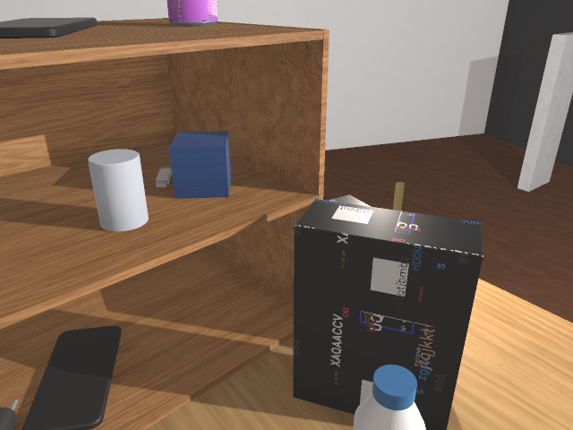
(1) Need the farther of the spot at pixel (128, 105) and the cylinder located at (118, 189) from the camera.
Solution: the spot at pixel (128, 105)
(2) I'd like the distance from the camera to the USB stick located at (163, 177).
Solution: about 55.0 cm
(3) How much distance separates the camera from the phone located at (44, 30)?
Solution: about 37.6 cm
